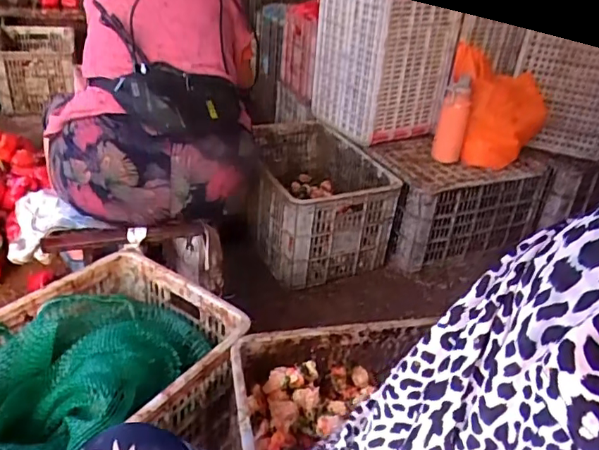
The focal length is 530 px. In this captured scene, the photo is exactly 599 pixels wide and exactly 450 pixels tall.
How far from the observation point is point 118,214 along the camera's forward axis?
3.460 ft

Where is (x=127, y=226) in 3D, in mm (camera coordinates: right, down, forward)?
(-357, 4, 1096)

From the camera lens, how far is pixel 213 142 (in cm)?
106.6

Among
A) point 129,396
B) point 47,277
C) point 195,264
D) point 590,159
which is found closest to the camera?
point 129,396

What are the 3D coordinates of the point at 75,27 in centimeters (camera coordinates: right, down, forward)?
(-86.0, -75.7, 202.7)

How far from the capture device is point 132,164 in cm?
100.8

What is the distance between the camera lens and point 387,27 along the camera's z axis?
155.1cm

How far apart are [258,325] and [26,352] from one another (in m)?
0.665

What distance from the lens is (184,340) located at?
0.967 meters

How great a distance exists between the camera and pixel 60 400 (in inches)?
32.38

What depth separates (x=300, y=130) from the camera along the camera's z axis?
1829mm

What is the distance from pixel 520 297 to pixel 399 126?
4.902 feet

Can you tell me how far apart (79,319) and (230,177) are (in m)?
0.398

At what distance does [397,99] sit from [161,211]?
913mm

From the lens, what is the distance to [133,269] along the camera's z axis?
1.084m

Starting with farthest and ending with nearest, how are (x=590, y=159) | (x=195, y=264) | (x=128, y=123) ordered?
(x=590, y=159)
(x=195, y=264)
(x=128, y=123)

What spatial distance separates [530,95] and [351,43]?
56.9 cm

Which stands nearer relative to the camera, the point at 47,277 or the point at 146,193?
the point at 146,193

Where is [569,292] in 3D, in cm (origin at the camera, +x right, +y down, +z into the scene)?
(12.2, 3.1, 24.0)

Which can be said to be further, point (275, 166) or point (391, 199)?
point (275, 166)

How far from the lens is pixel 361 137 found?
5.451ft

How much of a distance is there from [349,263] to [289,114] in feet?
2.693

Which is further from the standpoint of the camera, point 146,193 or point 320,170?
point 320,170
